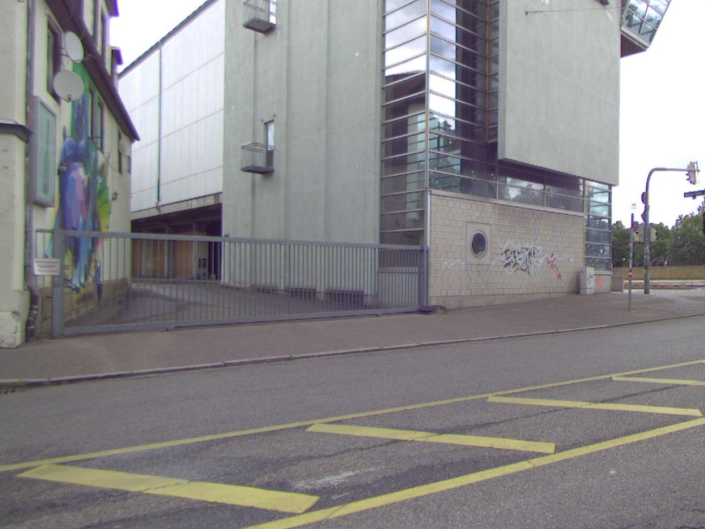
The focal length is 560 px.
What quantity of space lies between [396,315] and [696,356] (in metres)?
8.29

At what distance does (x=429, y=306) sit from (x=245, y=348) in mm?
7908

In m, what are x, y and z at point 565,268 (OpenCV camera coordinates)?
(8.93, 0.15, 22.38)

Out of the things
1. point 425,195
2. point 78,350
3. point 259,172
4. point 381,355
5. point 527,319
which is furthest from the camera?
point 259,172

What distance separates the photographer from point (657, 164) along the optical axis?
2540 cm

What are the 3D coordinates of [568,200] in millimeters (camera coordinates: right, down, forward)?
(9061, -2558, 22365)

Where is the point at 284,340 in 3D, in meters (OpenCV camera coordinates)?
(-1.22, 1.37, 10.73)

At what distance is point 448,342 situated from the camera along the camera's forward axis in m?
10.6

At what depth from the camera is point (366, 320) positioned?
13754 millimetres

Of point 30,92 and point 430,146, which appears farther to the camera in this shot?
point 430,146

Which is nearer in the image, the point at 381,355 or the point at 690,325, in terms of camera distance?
the point at 381,355

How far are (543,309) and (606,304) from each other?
2.56 metres

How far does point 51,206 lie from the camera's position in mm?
13099

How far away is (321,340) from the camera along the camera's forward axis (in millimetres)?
10886

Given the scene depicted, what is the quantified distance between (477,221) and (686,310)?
23.4ft

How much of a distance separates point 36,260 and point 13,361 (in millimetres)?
2899

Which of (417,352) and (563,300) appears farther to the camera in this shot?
(563,300)

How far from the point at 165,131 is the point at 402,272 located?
2699cm

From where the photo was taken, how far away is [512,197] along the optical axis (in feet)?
66.0

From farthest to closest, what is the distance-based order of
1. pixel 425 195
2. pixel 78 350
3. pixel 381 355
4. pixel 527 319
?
pixel 425 195 → pixel 527 319 → pixel 78 350 → pixel 381 355

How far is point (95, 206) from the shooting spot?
18179mm

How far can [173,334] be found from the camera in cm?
1153

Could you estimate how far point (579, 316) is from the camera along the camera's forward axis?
1448 cm
